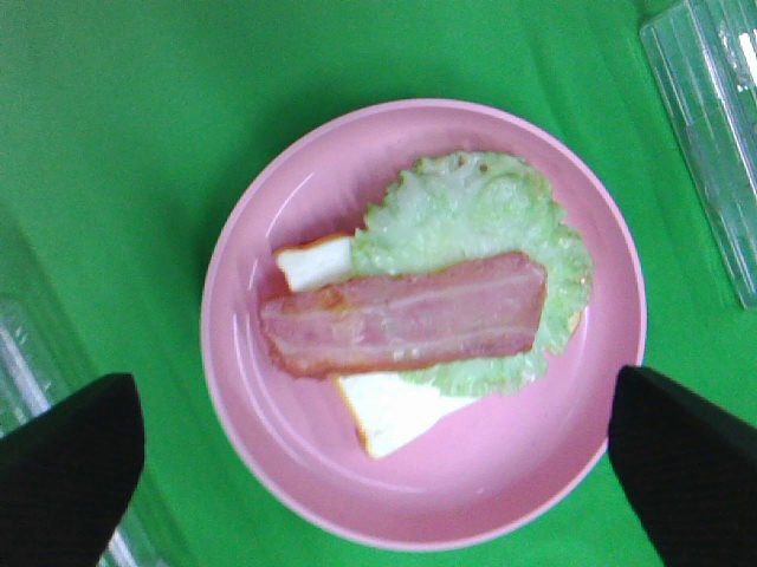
Operator: Where along the depth axis is the lettuce, counting from the camera? (in centimeters) Roughly is fine. Don't use digits.
Robot: twenty-six centimetres
Operator: Determine if the lettuce is positioned left of the end effector.
Robot: no
